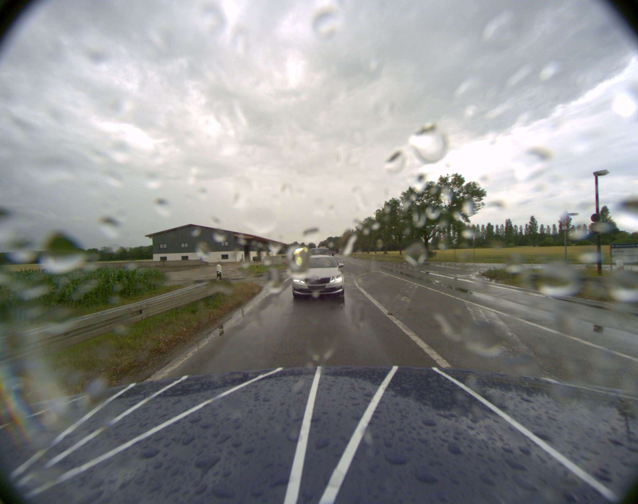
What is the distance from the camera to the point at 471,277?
12862 millimetres

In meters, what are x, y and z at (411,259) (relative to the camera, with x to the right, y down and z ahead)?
(15.09, 0.76, 36.93)

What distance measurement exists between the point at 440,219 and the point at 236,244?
4915cm

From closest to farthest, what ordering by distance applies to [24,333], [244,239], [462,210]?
1. [24,333]
2. [462,210]
3. [244,239]

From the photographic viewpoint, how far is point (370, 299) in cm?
755

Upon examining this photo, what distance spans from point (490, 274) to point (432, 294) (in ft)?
21.6

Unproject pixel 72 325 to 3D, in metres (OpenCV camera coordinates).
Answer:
(-8.47, 2.41, 7.65)

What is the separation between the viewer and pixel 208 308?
6.53 meters

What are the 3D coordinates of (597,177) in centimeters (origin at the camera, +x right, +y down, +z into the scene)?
(1235, -345, 999)

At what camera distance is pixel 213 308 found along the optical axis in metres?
6.50

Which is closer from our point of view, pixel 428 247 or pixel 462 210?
pixel 462 210

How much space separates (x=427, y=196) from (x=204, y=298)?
110 ft

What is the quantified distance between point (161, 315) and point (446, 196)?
39.3 m

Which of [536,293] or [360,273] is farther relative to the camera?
[360,273]

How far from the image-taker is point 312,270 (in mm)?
9184

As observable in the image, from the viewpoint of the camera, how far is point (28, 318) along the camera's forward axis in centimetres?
782

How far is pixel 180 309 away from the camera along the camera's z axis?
17.0 ft

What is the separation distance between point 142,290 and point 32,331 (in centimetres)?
571

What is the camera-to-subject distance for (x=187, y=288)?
1425 cm

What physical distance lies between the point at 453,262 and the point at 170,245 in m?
65.2

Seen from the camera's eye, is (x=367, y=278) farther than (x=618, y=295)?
Yes

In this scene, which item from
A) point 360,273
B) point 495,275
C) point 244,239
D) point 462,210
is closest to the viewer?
point 495,275

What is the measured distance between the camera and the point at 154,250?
59.9m
